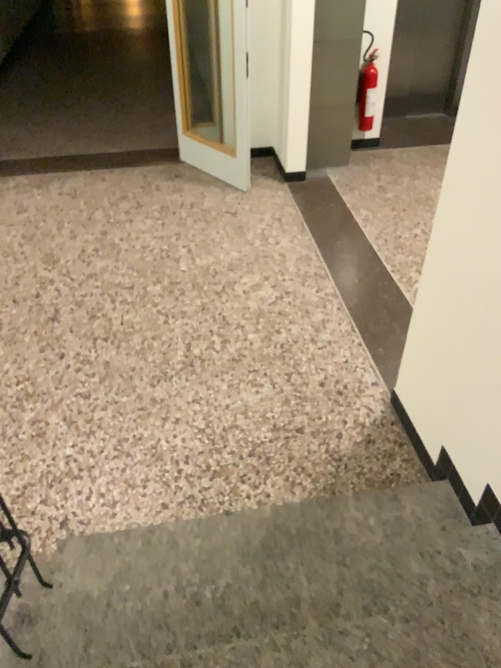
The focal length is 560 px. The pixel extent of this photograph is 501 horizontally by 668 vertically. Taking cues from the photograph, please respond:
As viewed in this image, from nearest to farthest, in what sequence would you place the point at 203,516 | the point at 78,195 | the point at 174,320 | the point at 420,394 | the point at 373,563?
the point at 373,563 < the point at 203,516 < the point at 420,394 < the point at 174,320 < the point at 78,195

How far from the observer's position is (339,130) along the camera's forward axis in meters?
4.76

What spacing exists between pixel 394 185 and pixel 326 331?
2.21m

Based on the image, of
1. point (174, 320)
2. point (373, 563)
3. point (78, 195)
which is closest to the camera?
point (373, 563)

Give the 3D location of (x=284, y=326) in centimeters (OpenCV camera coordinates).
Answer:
(21, 0, 338)

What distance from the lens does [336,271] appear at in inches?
150

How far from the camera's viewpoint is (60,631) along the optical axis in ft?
5.72

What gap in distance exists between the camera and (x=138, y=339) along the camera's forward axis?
10.9 feet

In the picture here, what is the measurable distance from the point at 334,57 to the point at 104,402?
3.25 m

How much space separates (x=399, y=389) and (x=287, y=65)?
2.85m

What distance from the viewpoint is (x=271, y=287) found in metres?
3.70

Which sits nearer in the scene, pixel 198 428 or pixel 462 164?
pixel 462 164

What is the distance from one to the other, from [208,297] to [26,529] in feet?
5.83

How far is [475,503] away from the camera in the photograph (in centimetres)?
210

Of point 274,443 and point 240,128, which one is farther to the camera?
point 240,128

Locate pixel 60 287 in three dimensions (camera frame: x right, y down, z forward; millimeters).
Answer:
(-1258, -265, 3721)

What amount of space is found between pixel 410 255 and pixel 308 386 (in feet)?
5.01

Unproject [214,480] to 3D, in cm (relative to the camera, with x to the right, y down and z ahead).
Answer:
(-16, 69, 254)

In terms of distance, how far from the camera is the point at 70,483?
2.53m

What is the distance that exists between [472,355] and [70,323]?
2356 millimetres

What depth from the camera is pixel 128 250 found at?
13.4ft

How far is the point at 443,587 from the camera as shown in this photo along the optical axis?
177 cm
